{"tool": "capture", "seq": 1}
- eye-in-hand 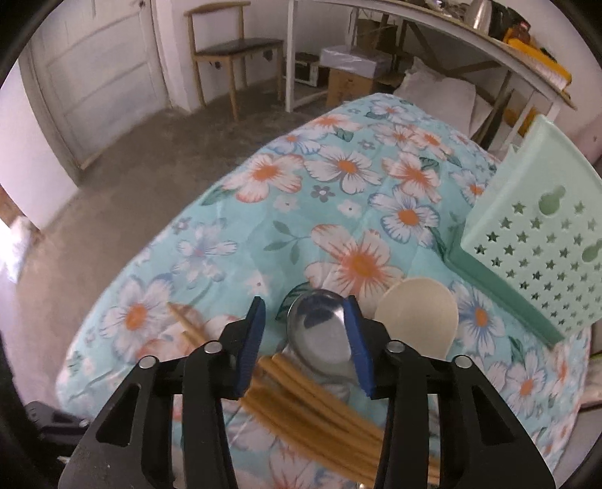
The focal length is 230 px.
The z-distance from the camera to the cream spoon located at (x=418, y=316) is 4.8 in.
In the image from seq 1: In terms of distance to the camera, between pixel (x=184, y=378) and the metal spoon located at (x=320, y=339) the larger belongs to the metal spoon located at (x=320, y=339).
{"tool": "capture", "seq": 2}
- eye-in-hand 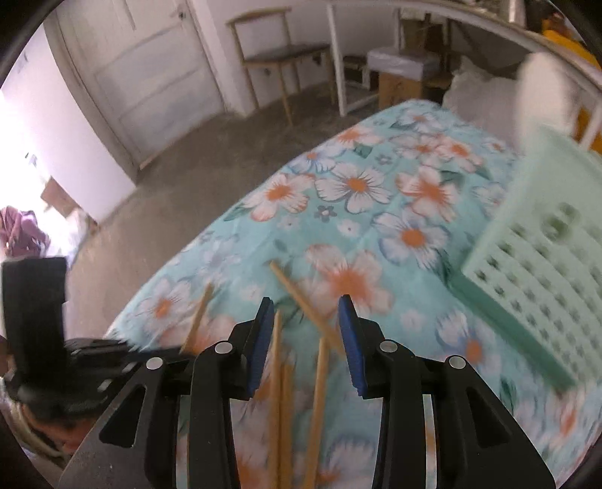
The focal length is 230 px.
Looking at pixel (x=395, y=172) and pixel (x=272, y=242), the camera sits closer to pixel (x=272, y=242).
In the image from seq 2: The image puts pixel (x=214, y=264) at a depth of 7.7 in.
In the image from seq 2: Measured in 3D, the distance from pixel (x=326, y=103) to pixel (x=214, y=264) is 55.3 in.
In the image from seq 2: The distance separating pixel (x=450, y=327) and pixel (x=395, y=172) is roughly 6.3 in.
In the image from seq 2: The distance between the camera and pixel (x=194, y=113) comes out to 50.8 in.
